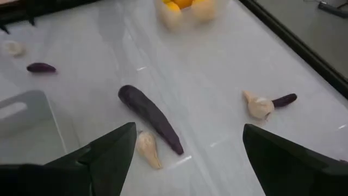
Work out how far the bulb at (148,148) is from the eggplant at (149,117). Use cm. Format: JSON Answer: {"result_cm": 5.5}
Whats the length of the bulb at (148,148)
Use cm. Format: JSON Answer: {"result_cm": 5.9}
How wide is the bulb at (148,148) from the gripper's point of view? Use cm. Format: JSON Answer: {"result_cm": 3.0}
Report the depth value at the bulb at (148,148). Use cm. Format: JSON Answer: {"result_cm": 28.3}
Can you tell how far the eggplant at (149,117) is from the camera? Use cm. Format: JSON Answer: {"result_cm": 31.0}
